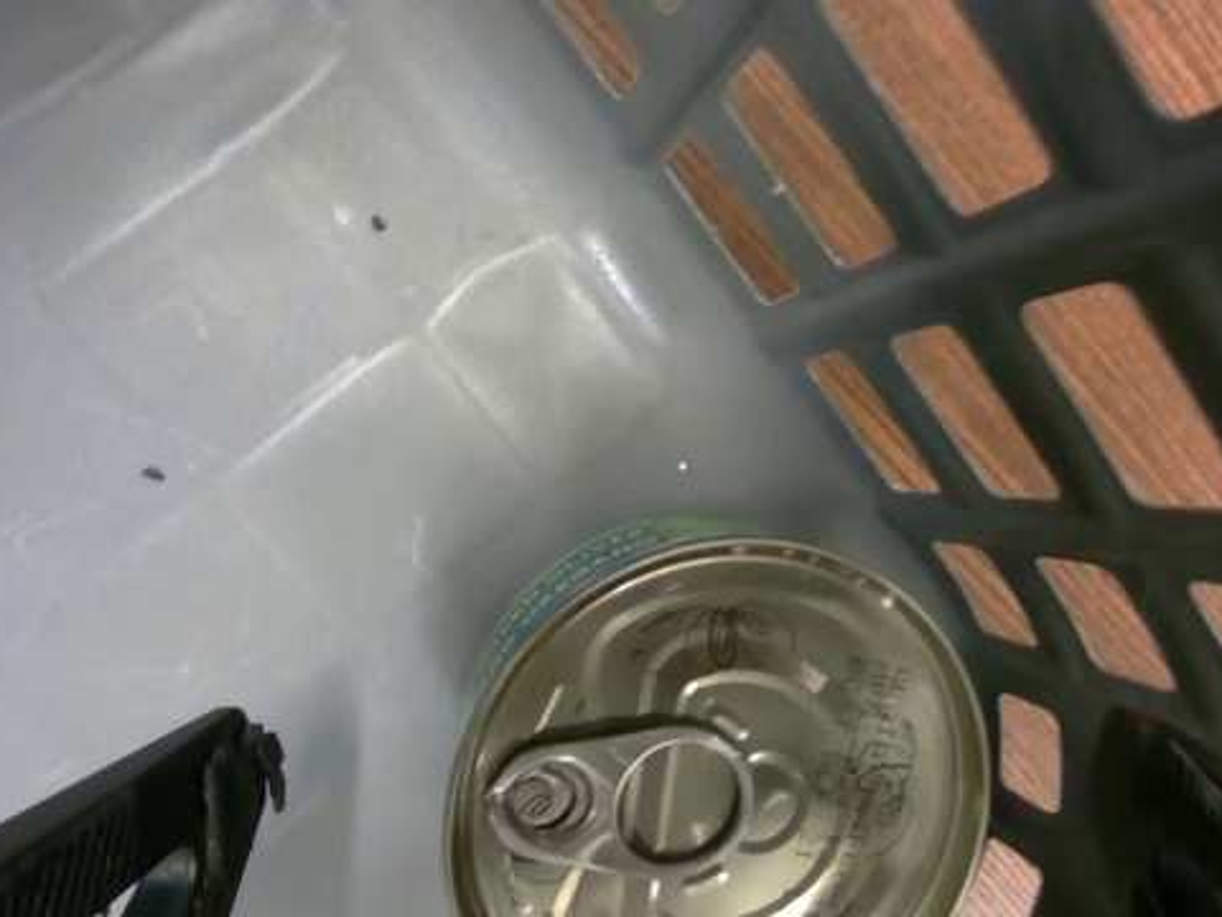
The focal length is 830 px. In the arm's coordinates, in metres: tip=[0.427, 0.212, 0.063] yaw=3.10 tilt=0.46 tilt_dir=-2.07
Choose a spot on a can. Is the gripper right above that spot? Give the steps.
Can: at (805, 737)
Going straight down, the gripper lands at: (641, 700)
Error right in the image ≈ 0.024 m
Error up in the image ≈ -0.006 m
Image right, in the arm's axes = (cos(yaw), sin(yaw)) = (cos(3.10), sin(3.10)) = (-0.999, 0.042)
Image up, in the arm's axes = (-sin(yaw), cos(yaw)) = (-0.042, -0.999)
Move = error right × image right + error up × image up = 0.024 × (-0.999, 0.042) + (-0.006) × (-0.042, -0.999) = (-0.024, 0.007) m
Target = tip + move = (0.427, 0.212) + (-0.024, 0.007) = (0.403, 0.219) m
Length of the move = √((-0.024)² + 0.007²) = 0.025 m
Lined up (within 0.02 m)? 0.025 ≥ 0.02, so no
